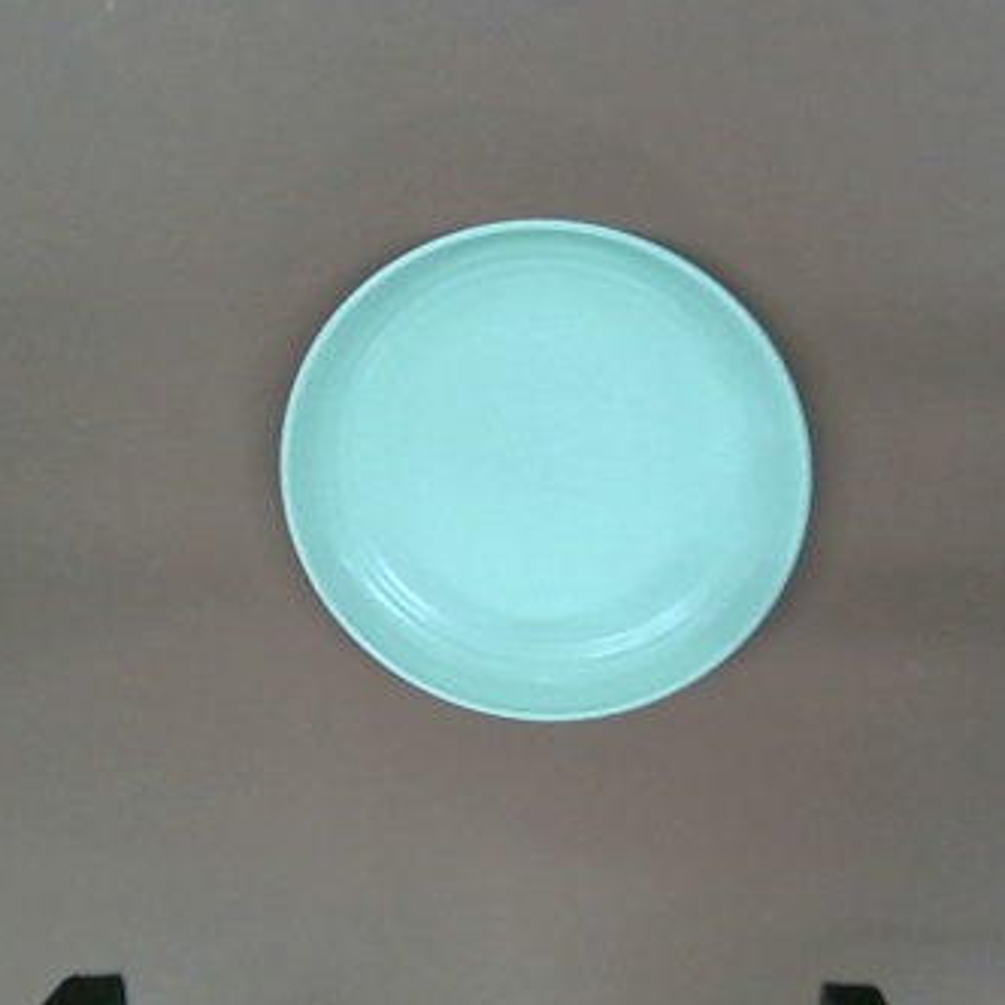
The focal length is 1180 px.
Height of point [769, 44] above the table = 0.0 centimeters
